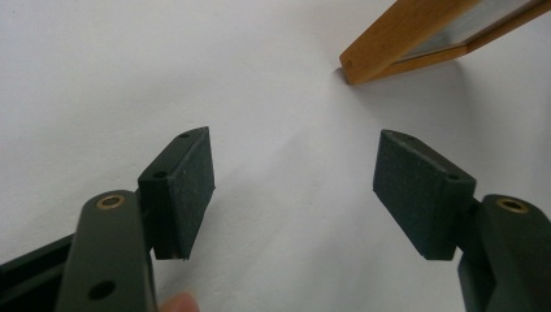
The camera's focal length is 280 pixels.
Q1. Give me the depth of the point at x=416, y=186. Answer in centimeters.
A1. About 8.6 centimeters.

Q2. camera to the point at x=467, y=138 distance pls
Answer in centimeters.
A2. Roughly 18.4 centimeters from the viewpoint.

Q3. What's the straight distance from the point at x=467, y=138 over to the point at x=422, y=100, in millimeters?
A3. Roughly 37 millimeters in a straight line.

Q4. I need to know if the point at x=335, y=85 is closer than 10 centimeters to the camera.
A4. no

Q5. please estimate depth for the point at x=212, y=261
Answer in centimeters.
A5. About 10.9 centimeters from the camera.

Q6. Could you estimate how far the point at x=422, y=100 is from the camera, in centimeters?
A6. Somewhere near 19.2 centimeters.

